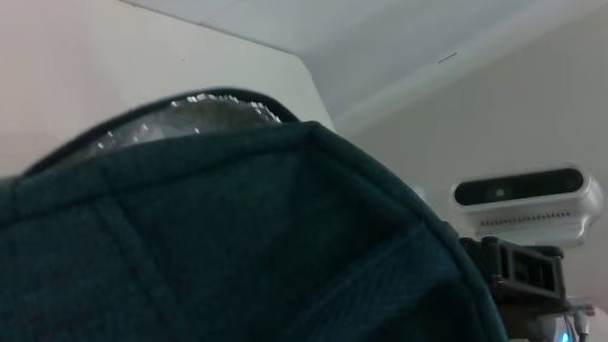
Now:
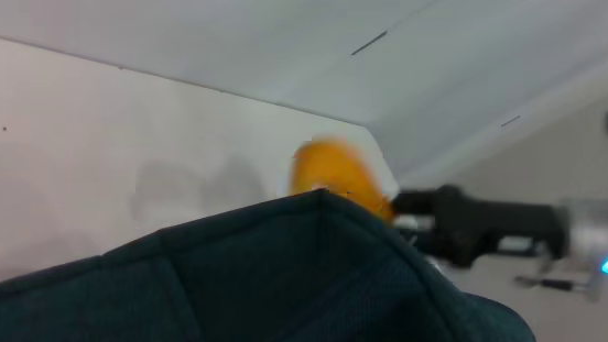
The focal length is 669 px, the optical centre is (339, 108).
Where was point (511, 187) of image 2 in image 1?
[444, 126]
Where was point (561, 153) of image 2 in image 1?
[494, 93]
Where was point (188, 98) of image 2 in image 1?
[94, 10]
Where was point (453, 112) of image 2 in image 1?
[389, 46]
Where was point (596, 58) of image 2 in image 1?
out of view
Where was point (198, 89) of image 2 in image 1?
[107, 1]
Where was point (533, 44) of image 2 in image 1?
out of view
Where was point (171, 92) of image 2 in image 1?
[73, 2]
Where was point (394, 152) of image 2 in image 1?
[328, 85]
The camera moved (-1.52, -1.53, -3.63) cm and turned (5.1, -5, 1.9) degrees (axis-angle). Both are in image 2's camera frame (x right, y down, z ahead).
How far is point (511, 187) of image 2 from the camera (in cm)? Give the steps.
Match in image 1: (444, 126)
Lens distortion: small
Without the rotation = (444, 126) rotated by (-5.1, 5, -1.9) degrees = (507, 182)
Parallax in y = 182 - 187 = -5 px, too small to triangulate
Depth ≈ 144.9 cm
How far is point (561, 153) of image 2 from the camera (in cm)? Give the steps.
Match in image 1: (494, 93)
Lens distortion: small
Without the rotation = (494, 93) rotated by (-5.1, 5, -1.9) degrees = (558, 147)
Parallax in y = 147 - 153 = -6 px, too small to triangulate
Depth ≈ 141.6 cm
